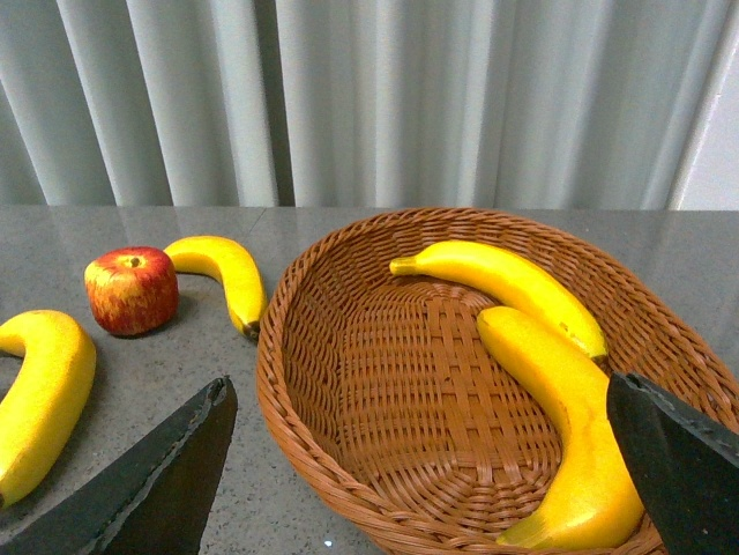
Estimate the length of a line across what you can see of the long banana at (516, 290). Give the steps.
True size ≈ 15.8 cm
Opposite edges: (424, 251), (599, 326)
Size in the image = √((599 - 424)² + (326 - 251)²) = 190 px
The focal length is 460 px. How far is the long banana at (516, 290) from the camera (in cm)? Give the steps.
Distance = focal length · true size / size in the image = 460 · 15.8 / 190 = 38.3 cm
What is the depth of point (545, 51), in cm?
57.0
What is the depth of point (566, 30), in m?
0.55
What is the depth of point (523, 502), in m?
0.24
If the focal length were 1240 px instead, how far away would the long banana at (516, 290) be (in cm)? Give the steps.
Distance = focal length · true size / size in the image = 1240 · 15.8 / 190 = 103.1 cm
